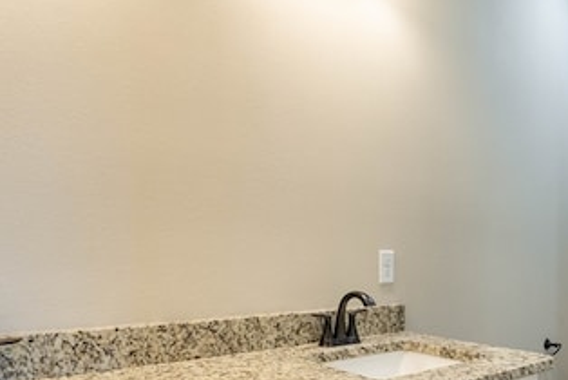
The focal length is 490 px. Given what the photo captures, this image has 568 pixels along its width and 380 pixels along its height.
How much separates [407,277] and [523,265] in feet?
2.67

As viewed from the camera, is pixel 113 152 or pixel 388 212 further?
pixel 388 212

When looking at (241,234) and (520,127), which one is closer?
(241,234)

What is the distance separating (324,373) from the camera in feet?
3.63

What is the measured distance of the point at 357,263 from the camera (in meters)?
1.66

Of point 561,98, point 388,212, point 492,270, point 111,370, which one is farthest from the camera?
point 561,98

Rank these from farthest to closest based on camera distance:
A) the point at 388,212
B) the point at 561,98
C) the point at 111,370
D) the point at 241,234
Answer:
the point at 561,98
the point at 388,212
the point at 241,234
the point at 111,370

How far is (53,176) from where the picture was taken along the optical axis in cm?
112

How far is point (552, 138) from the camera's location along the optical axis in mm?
2533

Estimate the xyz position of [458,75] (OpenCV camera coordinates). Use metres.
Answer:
(0.71, -0.45, 2.10)

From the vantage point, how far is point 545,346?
2.32 metres

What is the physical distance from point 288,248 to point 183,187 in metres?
0.39

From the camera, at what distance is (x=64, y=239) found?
1.12 metres

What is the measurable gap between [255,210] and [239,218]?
61 millimetres

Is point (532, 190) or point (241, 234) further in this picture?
point (532, 190)

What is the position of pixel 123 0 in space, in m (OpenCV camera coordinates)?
(-0.40, -0.45, 1.28)

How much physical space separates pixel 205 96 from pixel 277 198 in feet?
1.17

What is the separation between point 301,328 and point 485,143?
4.11 feet

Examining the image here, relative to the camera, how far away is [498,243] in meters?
2.17

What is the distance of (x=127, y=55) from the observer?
1.27 meters

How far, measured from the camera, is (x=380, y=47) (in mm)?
1837

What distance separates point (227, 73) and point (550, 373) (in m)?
2.14

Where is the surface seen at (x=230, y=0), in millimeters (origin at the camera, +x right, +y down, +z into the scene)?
(-152, -518, 1469)
